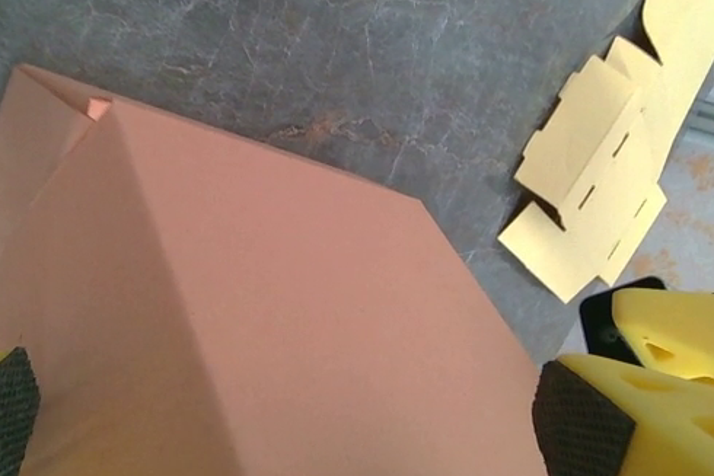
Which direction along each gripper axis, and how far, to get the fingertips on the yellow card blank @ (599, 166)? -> 217 mm to the right, 100 mm down, 290 mm forward
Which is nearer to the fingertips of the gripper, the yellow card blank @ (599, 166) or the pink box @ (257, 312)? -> pink box
